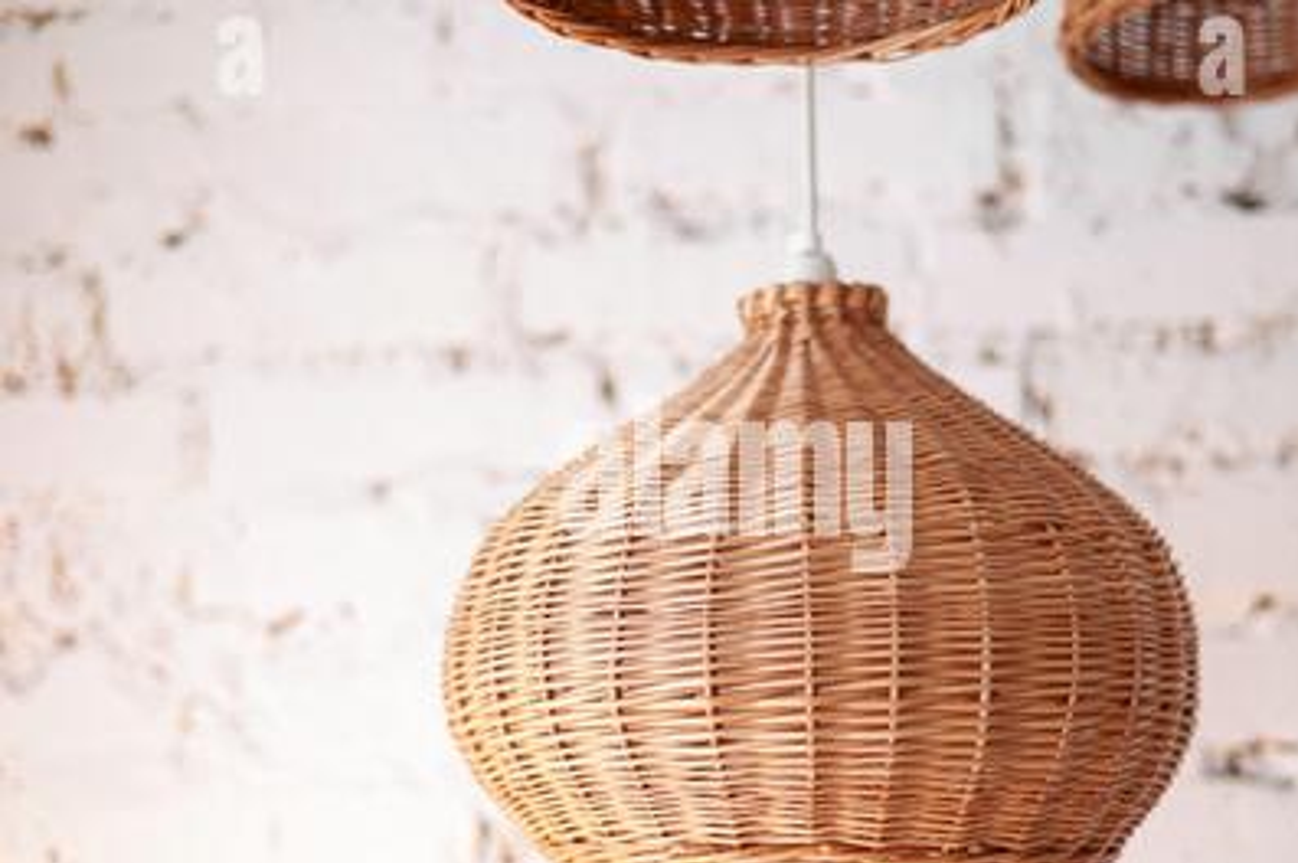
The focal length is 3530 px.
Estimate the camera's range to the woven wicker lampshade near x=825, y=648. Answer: 177 cm
